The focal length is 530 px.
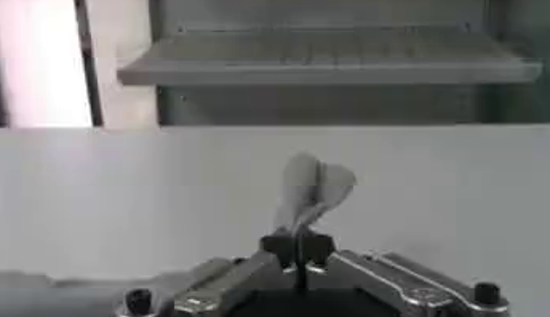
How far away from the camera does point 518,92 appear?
126.7 cm

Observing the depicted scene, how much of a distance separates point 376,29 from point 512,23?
345 millimetres

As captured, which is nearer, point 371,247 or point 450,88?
point 371,247

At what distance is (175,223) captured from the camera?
1.371 feet

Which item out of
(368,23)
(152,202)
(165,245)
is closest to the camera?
(165,245)

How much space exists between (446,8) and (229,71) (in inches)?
26.23

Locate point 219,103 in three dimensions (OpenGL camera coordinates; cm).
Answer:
(-15.9, 16.1, -153.4)

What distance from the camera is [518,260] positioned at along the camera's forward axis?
35.9 cm

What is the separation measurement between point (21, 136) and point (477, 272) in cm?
50.5

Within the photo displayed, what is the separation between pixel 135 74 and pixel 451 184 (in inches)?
33.34

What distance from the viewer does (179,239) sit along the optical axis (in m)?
0.395

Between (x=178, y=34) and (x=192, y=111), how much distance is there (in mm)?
224

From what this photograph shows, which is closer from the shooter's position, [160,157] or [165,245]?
[165,245]

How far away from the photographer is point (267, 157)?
53.1 centimetres

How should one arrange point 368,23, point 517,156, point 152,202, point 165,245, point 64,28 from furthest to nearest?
point 64,28
point 368,23
point 517,156
point 152,202
point 165,245

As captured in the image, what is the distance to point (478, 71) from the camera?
109.0 cm

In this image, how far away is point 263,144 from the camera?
56.3 cm

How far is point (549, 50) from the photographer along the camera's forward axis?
1090mm

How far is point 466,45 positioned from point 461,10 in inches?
7.96

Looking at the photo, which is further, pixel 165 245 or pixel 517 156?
pixel 517 156

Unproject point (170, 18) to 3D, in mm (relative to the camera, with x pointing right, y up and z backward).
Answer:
(-295, 395, -1480)

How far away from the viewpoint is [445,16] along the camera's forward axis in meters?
1.413

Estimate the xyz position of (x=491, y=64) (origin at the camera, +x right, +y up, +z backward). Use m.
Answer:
(0.458, 0.198, -1.102)
